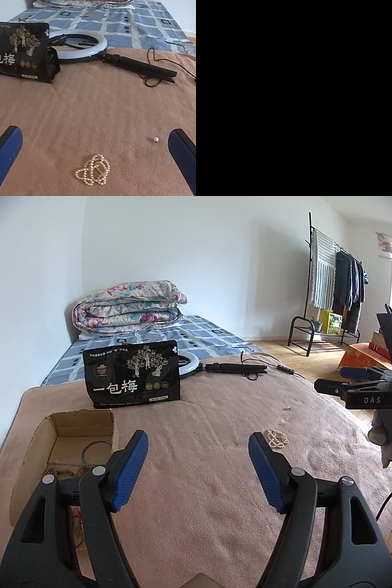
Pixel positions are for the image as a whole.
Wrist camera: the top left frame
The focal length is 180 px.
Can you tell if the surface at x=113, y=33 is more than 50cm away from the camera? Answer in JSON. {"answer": true}
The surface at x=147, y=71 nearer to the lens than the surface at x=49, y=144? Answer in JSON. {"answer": false}
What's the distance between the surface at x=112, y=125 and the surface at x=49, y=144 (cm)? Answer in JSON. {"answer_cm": 12.4}
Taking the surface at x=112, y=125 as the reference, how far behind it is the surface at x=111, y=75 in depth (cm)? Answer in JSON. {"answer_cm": 12.3}
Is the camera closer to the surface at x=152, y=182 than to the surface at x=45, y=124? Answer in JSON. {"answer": true}
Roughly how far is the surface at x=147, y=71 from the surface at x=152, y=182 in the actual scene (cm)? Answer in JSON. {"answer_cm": 29.0}
